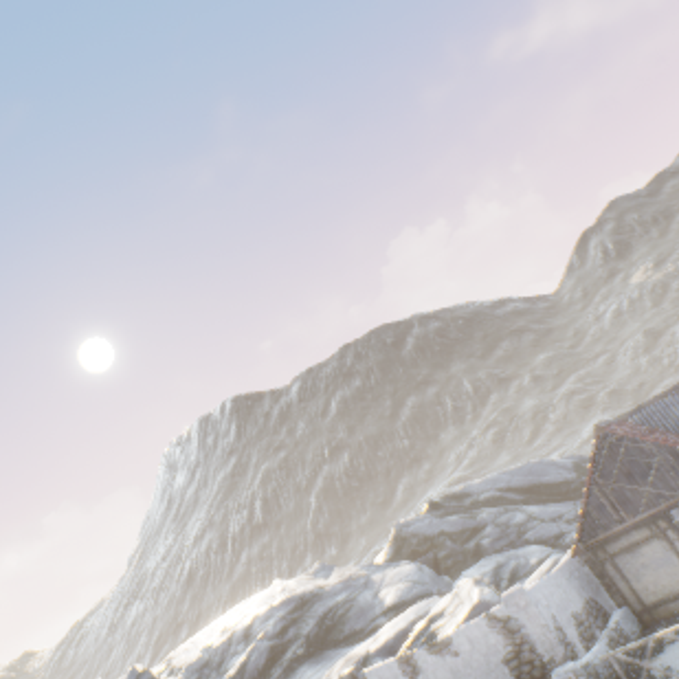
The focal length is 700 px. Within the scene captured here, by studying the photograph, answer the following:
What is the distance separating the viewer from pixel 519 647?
865 inches

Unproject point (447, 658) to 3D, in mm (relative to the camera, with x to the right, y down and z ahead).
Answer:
(2815, 9442, 22704)

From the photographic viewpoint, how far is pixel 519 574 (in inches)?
1423

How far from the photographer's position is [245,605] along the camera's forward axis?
39.2 metres

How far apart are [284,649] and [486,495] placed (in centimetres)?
1785

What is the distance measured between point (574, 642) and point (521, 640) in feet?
5.59

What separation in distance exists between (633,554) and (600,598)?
1.80 meters

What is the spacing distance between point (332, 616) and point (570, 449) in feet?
170

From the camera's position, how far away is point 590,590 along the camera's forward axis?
83.7ft

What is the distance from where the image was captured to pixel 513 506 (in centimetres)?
4456

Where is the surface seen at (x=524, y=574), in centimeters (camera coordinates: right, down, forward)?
(793, 1084, 3596)

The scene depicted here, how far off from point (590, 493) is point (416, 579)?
44.4ft

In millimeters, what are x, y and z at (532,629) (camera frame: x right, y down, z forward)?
(5018, 8082, 21849)

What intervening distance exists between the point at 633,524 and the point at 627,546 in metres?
0.75

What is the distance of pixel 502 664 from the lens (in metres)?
22.1

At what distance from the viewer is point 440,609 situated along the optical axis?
2903 centimetres

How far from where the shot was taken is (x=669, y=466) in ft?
82.2

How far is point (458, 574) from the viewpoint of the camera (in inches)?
1681
